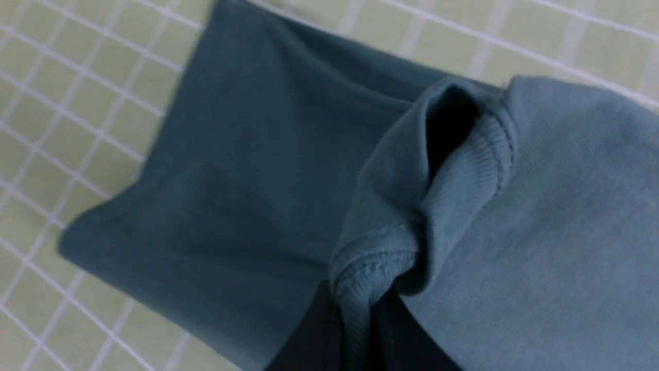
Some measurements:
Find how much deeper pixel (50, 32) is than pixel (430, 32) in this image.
The camera's distance to pixel (50, 32) is greater than its distance to pixel (430, 32) by 8.4 centimetres.
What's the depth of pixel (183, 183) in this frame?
The depth of pixel (183, 183) is 33.8 centimetres.
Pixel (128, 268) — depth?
Pixel (128, 268) is at a depth of 32.9 centimetres.
